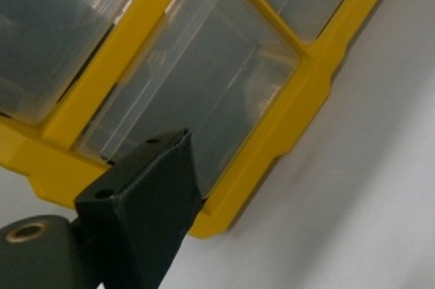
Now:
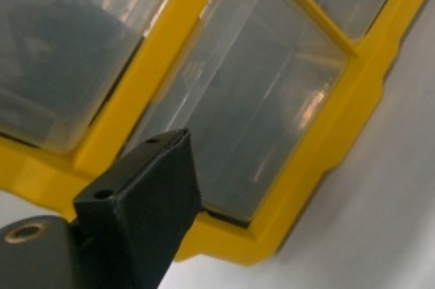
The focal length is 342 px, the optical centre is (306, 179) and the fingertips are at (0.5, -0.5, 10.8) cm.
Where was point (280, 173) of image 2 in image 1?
[236, 157]
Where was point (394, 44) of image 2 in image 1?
[342, 48]
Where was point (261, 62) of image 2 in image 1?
[222, 55]
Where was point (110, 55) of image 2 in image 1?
[80, 36]
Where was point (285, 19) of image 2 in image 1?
[244, 19]
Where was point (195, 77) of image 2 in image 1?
[158, 65]
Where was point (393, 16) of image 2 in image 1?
[341, 23]
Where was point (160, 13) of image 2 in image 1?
[130, 4]
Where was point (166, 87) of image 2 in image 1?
[131, 71]
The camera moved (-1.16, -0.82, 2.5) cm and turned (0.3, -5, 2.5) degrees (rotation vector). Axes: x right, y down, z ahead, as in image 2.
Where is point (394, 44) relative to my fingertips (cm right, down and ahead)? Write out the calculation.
Match in image 1: (342, 48)
Lens distortion: small
Without the rotation = (342, 48) rotated by (-0.3, 5, -2.5) degrees = (367, 46)
Disparity in x = 367 − 394 = -27 px
Pixels from centre = 367 − 306 = 61 px
Depth = (focal length × move right − pixels from centre × move ahead) ÷ disparity = (342 × (-1.16) − 61 × 2.5) ÷ (-27) = (-396.72 − 152.5) ÷ (-27) = -549.22 ÷ (-27) = 20.3 cm
Right of the camera = (x − centre x) × depth ÷ focal length = (394 − 306) × 20.3 ÷ 342 = 5.2 cm
Down from the camera = (y − centre y) × depth ÷ focal length = (44 − 179) × 20.3 ÷ 342 = -8.0 cm
Offset = (right, down, depth) − fingertips = (5.2, -8.0, 20.3) − (0.5, -0.5, 10.8) = (4.7, -7.5, 9.5) cm
Is that point where the fingertips would close? no
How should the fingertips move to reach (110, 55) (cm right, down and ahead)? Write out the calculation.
Match in image 1: (80, 36)
Lens distortion: small
Without the rotation = (80, 36) rotated by (-0.3, 5, -2.5) degrees = (116, 54)
Disparity in x = 116 − 110 = 6 px, too small to triangulate
Estimated depth ≈ 13.5 cm
Right of the camera = (x − centre x) × depth ÷ focal length = (110 − 306) × 13.5 ÷ 342 = -7.7 cm
Down from the camera = (y − centre y) × depth ÷ focal length = (55 − 179) × 13.5 ÷ 342 = -4.9 cm
Offset = (right, down, depth) − fingertips = (-7.7, -4.9, 13.5) − (0.5, -0.5, 10.8) = (-8.2, -4.4, 2.7) cm
Is that point where the fingertips would close? no
